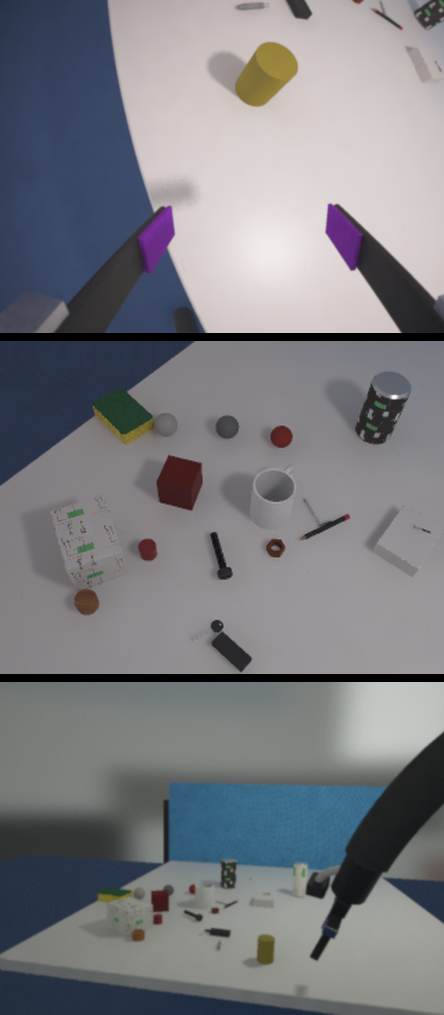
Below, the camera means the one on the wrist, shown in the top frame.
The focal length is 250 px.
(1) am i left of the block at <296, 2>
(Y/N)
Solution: Y
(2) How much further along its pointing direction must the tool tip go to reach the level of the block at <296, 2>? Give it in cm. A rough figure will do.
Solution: 20
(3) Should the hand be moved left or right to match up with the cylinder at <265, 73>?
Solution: right
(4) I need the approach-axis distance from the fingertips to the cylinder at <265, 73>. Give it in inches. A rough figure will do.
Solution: 3
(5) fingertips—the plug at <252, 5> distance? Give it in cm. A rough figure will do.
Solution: 27
